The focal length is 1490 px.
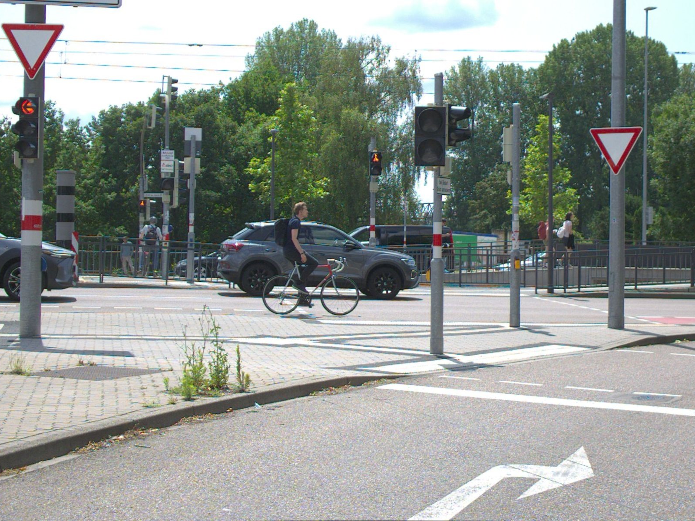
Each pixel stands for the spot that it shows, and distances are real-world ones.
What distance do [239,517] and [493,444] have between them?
3605 mm

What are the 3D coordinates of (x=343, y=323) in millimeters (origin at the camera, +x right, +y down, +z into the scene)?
(-60, 1010, 24181)

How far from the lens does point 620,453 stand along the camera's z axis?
11029 millimetres

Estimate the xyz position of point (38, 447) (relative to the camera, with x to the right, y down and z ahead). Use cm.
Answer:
(-201, 121, 971)

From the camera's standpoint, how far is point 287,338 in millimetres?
20932

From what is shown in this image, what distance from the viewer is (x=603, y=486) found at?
9.59 meters

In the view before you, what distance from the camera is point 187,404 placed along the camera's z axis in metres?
12.2

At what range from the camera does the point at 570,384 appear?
1592cm

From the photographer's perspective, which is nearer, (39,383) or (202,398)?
(202,398)

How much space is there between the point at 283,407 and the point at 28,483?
4.43 meters

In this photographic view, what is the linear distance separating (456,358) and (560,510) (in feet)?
32.6

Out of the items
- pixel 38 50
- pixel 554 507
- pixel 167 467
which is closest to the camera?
pixel 554 507

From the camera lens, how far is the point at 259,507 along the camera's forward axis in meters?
8.45

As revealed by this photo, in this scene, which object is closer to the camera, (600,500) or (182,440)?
(600,500)

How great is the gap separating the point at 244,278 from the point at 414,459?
1994 centimetres

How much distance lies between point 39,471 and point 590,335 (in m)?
14.0

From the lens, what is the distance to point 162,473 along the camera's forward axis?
9.48 metres

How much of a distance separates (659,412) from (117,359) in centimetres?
633

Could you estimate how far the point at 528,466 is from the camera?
33.6ft

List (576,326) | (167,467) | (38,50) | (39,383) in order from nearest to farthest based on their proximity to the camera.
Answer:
1. (167,467)
2. (39,383)
3. (38,50)
4. (576,326)

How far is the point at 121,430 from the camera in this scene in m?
10.7

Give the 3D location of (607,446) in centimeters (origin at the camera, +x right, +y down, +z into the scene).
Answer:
(198, 140, 1132)

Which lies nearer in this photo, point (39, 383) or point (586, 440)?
point (586, 440)
